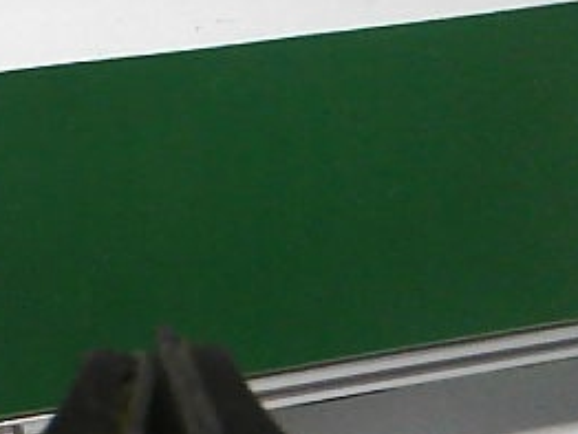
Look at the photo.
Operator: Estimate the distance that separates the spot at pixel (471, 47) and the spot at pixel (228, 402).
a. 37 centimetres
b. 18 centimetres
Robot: a. 37 centimetres
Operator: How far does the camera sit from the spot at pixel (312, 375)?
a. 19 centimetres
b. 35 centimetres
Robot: b. 35 centimetres
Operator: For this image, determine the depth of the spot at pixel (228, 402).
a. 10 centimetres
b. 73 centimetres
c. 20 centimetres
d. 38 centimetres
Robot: a. 10 centimetres
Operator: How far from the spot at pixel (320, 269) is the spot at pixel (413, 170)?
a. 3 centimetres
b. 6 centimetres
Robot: b. 6 centimetres
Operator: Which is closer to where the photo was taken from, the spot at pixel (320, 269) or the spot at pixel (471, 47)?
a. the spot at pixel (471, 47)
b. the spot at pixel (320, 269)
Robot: b. the spot at pixel (320, 269)
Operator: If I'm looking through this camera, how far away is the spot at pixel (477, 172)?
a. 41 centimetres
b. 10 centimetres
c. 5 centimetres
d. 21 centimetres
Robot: a. 41 centimetres
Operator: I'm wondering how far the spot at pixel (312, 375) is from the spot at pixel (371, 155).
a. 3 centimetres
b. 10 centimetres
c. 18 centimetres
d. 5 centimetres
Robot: b. 10 centimetres
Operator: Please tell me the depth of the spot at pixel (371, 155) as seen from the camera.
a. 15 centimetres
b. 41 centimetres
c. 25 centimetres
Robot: b. 41 centimetres
